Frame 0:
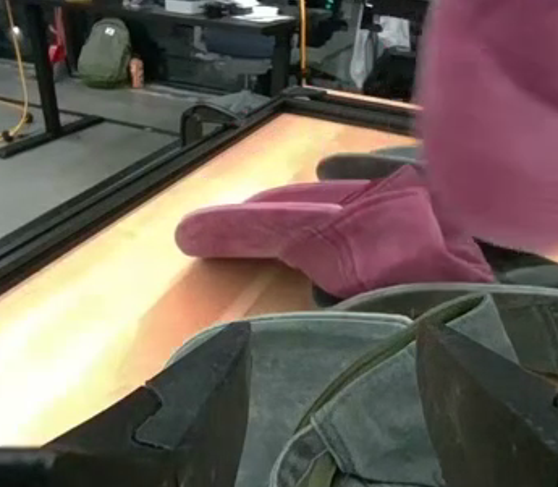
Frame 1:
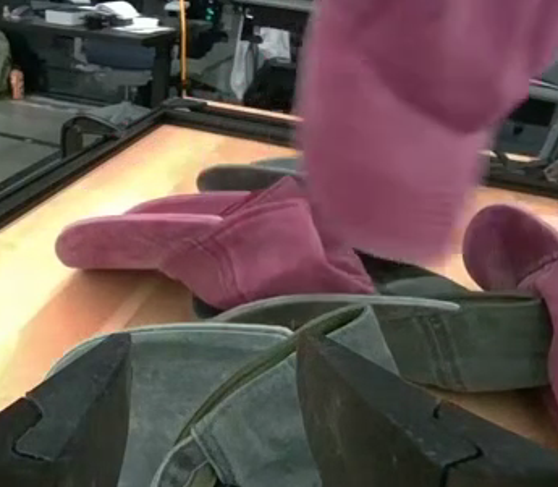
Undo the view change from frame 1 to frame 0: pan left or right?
Right.
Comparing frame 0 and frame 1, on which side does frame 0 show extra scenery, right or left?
Left.
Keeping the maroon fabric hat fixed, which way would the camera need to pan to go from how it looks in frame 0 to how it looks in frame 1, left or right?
Right.
